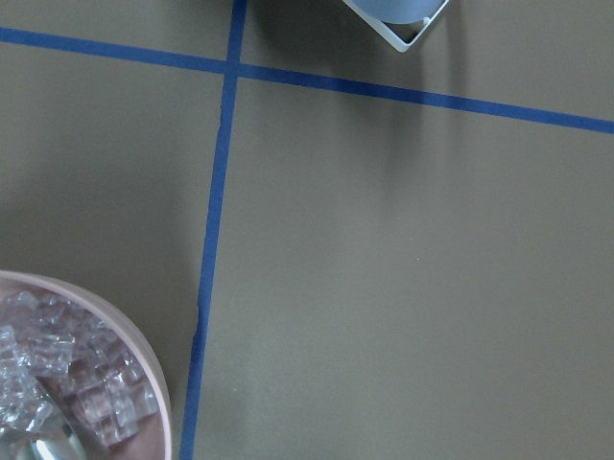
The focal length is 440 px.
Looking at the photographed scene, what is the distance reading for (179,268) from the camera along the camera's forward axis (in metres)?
0.338

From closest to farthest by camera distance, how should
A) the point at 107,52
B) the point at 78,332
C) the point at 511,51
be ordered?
the point at 78,332, the point at 107,52, the point at 511,51

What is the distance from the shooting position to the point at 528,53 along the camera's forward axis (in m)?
0.354

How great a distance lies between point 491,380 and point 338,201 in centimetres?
19.6

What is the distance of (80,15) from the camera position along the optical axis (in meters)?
0.322

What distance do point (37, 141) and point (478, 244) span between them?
34.6cm

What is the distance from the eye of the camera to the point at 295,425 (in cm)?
35.3

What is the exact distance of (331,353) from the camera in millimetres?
353

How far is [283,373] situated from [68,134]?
0.242 m

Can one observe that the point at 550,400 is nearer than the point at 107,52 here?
No

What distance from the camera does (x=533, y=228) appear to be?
0.363 m

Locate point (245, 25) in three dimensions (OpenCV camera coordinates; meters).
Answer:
(-0.047, -0.153, 0.333)

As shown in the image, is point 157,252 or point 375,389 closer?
point 157,252

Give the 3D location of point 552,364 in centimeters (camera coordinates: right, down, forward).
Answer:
(20.4, 11.4, 37.1)

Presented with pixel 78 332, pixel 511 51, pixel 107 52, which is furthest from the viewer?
pixel 511 51

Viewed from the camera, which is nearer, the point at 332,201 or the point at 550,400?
the point at 332,201

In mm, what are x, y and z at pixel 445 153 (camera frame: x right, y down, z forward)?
(109, -60, 353)

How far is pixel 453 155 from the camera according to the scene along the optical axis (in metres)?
0.353

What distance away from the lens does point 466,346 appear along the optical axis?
1.191ft

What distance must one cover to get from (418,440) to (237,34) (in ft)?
1.156

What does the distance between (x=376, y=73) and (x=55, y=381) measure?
0.319 meters

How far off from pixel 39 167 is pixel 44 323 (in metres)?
0.114

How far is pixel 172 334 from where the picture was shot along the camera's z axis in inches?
13.37
